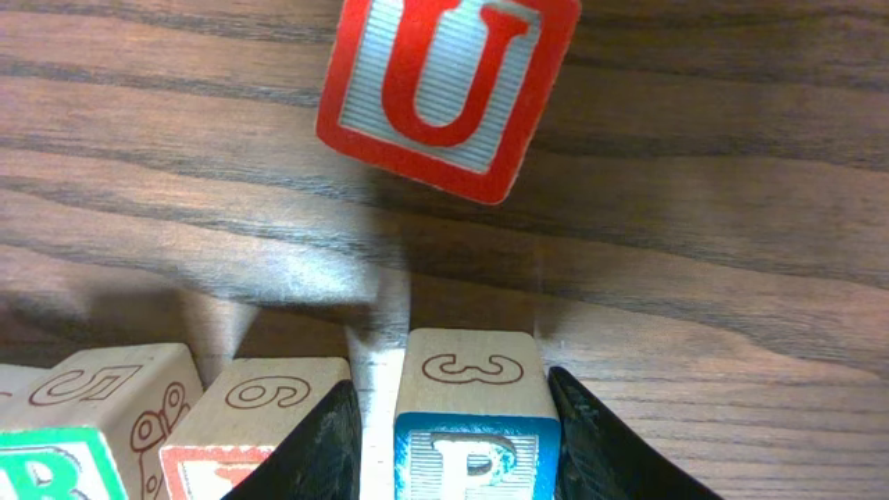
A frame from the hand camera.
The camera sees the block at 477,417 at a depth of 0.077 metres.
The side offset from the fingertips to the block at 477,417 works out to 0.007 metres to the right.
